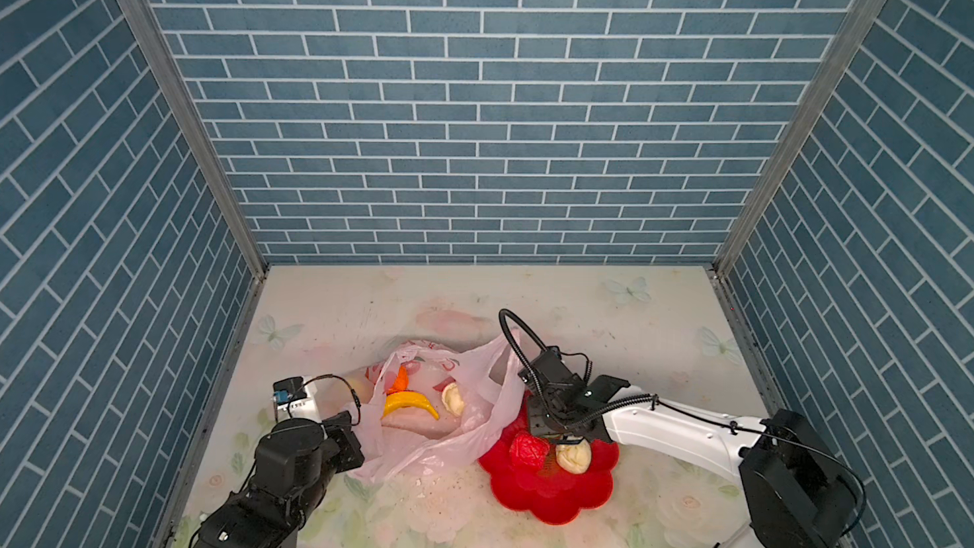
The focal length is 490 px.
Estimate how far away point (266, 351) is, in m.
1.074
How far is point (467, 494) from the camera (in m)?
0.876
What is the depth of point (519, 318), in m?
0.798
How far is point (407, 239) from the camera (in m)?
1.211
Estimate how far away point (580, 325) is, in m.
1.118
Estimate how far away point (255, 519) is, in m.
0.518
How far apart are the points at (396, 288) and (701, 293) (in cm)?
75.6
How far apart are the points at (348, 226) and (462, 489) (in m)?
0.670
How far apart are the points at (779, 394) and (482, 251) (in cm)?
75.0
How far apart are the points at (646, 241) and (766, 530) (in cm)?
84.6
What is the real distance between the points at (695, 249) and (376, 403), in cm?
90.4
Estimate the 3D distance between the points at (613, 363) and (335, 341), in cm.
62.4
